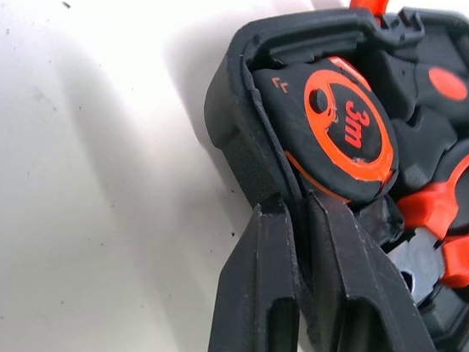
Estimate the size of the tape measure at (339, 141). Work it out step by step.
Real size: about 5.2 cm
Edge pixels: (303, 63), (368, 202)
Apparent size = sqrt((368 - 303)^2 + (202 - 63)^2) = 153 px
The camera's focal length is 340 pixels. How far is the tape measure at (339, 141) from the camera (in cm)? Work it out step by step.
Distance from the camera = focal length * real size / apparent size = 340 * 5.2 / 153 = 11.6 cm
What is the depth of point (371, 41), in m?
0.140
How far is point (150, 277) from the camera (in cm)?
9.7
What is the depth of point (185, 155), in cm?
11.2
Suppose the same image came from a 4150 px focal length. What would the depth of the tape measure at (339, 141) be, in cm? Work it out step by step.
Distance from the camera = focal length * real size / apparent size = 4150 * 5.2 / 153 = 141.0 cm
